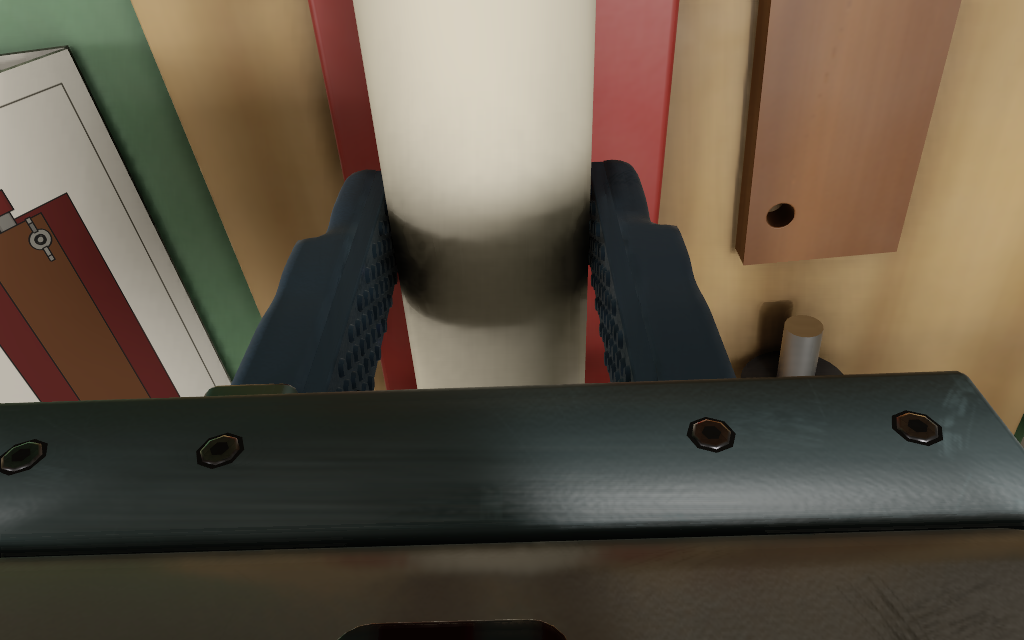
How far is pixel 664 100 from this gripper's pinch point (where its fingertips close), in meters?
0.093

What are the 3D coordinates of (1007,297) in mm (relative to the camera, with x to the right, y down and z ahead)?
(202, -9, 289)

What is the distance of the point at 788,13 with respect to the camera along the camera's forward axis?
0.692ft

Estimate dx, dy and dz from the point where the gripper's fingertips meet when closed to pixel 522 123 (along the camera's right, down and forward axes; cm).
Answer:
(0.6, -0.6, -4.4)

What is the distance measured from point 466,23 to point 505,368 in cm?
6.9

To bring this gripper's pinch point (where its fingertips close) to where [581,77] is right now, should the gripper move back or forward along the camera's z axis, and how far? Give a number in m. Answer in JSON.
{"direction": "back", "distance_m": 0.040}

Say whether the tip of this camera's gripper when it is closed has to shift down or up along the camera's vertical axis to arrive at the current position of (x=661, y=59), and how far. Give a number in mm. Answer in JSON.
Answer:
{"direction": "up", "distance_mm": 54}

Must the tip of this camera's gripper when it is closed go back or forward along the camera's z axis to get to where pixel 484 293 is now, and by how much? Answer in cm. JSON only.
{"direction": "back", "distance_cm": 2.5}

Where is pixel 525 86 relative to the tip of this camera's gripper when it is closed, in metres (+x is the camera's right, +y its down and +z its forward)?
(0.007, -0.011, -0.048)

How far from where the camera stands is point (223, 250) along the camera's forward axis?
0.946ft

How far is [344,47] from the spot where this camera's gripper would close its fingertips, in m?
0.090

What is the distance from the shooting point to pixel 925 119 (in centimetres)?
23.1

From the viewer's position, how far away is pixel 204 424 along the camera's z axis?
0.076 m

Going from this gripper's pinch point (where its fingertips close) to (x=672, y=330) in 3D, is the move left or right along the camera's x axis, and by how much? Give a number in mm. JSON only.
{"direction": "right", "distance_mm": 28}

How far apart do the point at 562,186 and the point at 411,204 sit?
1.10 inches

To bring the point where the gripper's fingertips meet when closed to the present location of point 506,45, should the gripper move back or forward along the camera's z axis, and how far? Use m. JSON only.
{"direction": "back", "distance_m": 0.053}

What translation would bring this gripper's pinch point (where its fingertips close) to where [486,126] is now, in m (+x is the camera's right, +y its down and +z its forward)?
(0.000, -0.005, -0.045)

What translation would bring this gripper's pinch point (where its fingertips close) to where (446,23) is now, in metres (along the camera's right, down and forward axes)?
(-0.005, -0.018, -0.055)

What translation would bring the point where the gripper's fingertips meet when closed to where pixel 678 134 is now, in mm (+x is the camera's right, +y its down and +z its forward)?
(63, -38, 85)
